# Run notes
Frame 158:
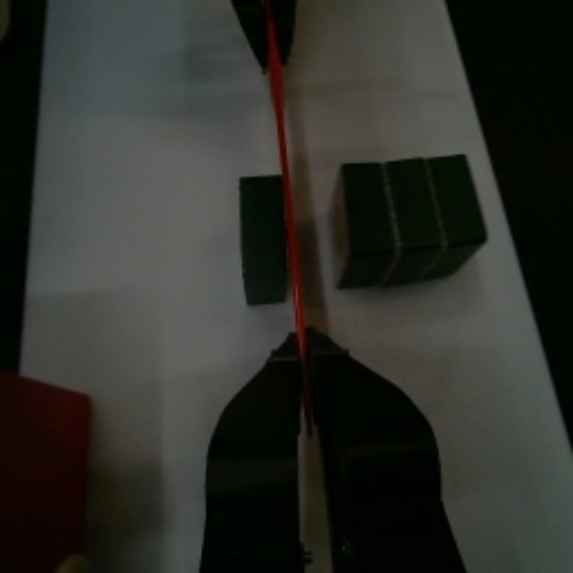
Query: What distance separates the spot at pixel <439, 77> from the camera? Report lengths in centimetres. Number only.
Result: 20.6
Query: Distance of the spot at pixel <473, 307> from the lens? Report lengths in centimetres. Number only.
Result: 16.9
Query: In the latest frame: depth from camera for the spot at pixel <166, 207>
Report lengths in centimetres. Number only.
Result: 18.0
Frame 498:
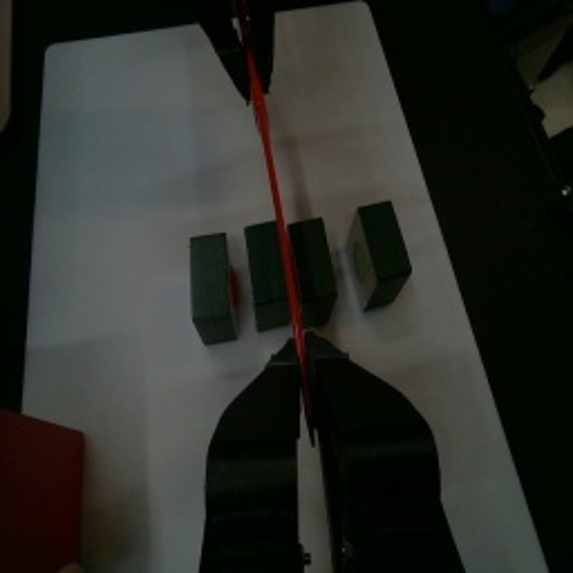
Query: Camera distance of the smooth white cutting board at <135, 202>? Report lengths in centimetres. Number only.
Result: 22.4
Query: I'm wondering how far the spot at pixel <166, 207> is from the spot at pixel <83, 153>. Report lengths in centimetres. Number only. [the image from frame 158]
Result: 5.5
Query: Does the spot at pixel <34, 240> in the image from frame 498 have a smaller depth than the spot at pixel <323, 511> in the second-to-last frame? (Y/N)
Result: N
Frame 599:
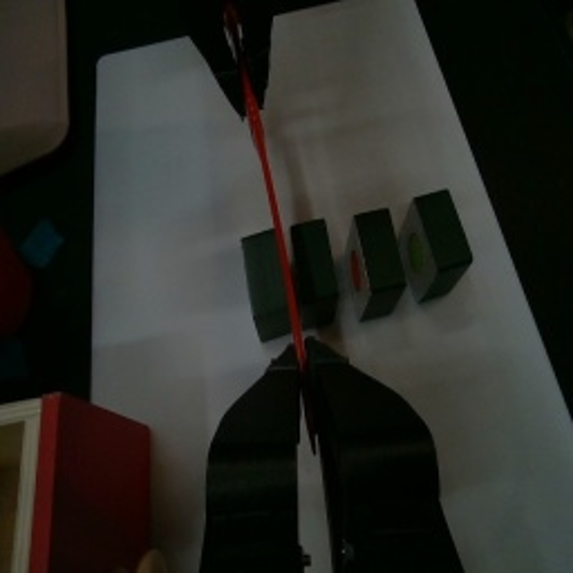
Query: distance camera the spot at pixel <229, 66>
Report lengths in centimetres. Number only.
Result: 17.3
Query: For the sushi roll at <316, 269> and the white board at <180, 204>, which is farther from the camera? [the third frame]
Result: white board
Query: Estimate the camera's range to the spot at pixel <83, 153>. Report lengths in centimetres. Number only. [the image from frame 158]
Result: 18.8
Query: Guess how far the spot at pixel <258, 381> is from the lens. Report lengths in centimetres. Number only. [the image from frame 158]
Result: 9.7
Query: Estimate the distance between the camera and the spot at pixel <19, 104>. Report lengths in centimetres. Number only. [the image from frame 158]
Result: 19.1
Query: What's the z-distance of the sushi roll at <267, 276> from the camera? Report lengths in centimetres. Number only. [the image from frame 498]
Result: 17.0
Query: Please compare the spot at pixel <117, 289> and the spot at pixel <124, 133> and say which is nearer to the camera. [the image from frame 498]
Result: spot at pixel <117, 289>
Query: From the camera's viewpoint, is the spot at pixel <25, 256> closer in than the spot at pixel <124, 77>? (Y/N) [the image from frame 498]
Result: Y
